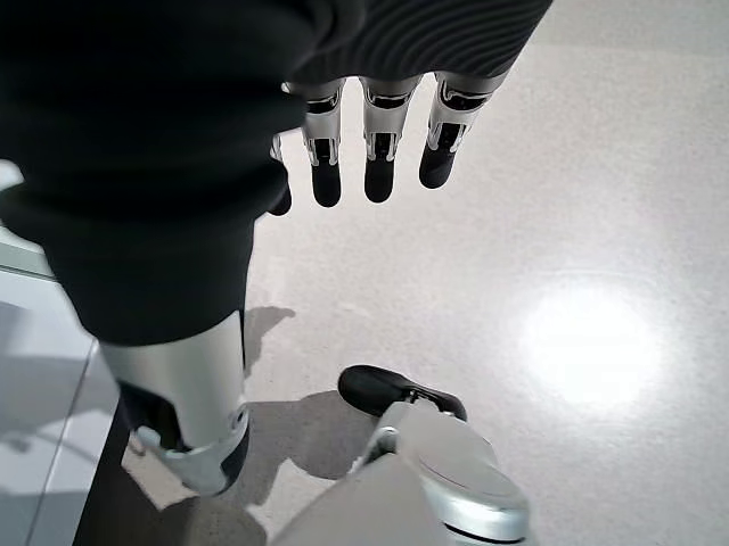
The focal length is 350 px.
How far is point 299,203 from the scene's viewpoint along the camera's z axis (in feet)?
2.077

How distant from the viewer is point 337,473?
539 millimetres
